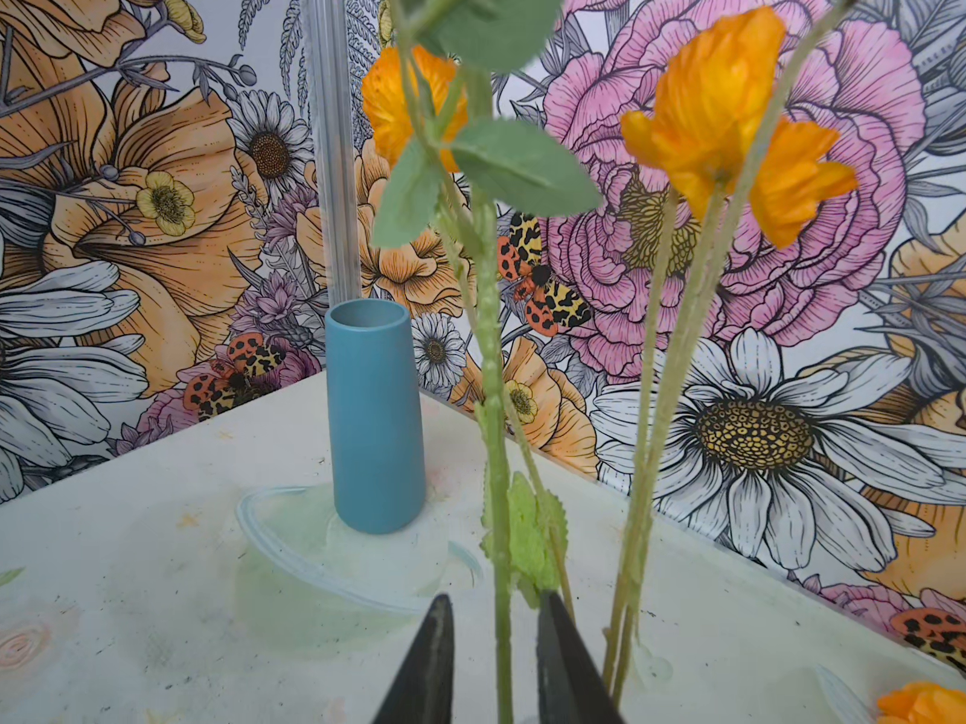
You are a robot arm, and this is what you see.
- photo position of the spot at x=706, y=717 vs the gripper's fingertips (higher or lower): lower
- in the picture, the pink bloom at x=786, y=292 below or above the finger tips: above
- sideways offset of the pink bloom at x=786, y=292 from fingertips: right by 26.5 centimeters
